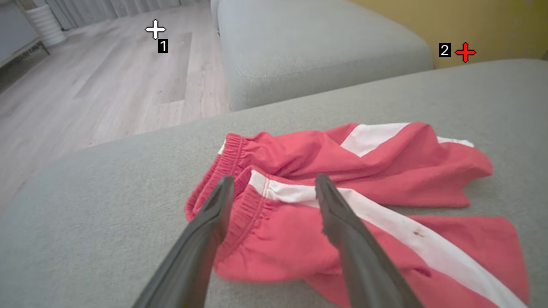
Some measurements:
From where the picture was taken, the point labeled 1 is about 85.2 inches away.
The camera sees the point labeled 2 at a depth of 20.8 inches.
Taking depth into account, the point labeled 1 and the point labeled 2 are 104.8 inches apart.
